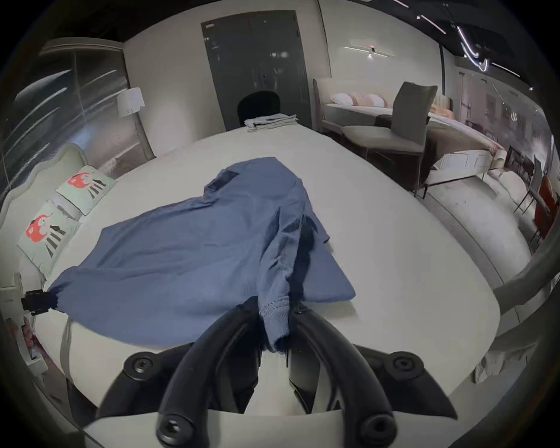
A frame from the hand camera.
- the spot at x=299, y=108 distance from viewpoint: 2.438 m
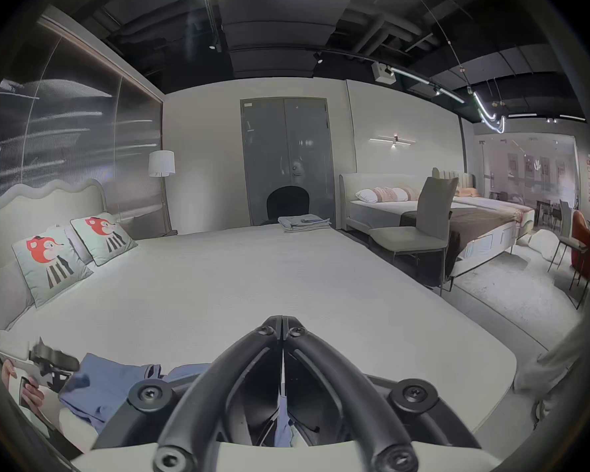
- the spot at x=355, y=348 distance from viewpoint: 0.295 m
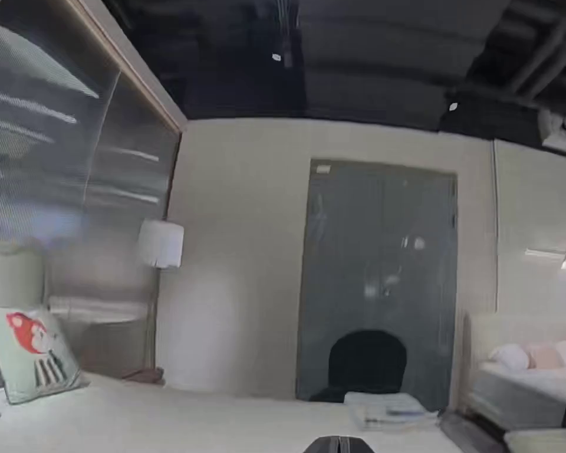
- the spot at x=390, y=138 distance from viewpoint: 3.243 m
